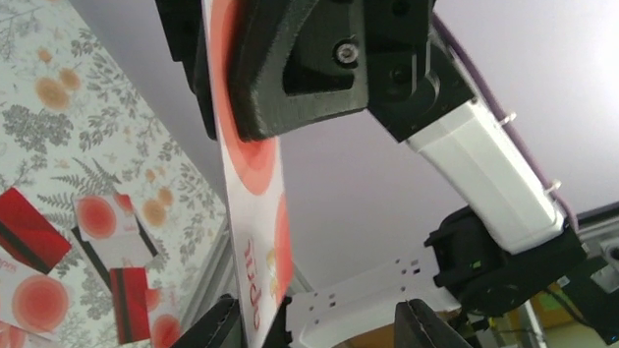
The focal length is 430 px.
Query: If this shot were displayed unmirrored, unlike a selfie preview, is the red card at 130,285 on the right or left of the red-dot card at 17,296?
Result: right
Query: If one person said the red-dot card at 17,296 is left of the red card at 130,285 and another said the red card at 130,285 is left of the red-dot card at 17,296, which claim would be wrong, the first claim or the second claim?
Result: the second claim
